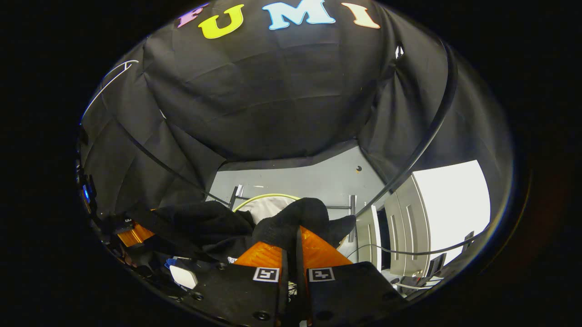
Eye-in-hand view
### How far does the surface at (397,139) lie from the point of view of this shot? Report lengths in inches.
Depth: 30.7 in.

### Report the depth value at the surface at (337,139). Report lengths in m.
1.076 m from the camera.

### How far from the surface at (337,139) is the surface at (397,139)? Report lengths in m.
approx 0.466 m

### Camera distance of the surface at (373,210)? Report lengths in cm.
The camera is 51.5 cm from the surface at (373,210).

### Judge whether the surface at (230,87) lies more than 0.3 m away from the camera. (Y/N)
Y.

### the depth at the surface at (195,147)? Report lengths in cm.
About 102.0 cm.

